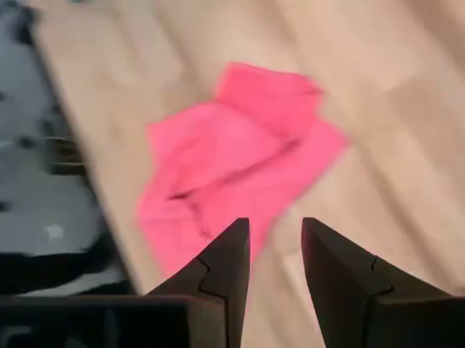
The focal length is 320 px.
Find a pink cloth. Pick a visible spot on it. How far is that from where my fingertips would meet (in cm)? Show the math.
Where the fingertips would meet: at (281, 230), depth ≈ 10.9 cm
Pink cloth: at (232, 159), depth ≈ 36.1 cm
Forward = object depth − fingertip depth = 36.1 − 10.9 = 25.2 cm
Right of the fingertips ≈ -3.2 cm
Down from the fingertips ≈ -3.9 cm
Straight-line distance = √(forward² + right² + down²) = √(25.2² + (-3.2)² + (-3.9)²) = 25.7 cm
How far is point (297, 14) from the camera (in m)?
0.365
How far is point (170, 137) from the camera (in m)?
0.398
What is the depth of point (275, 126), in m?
0.355
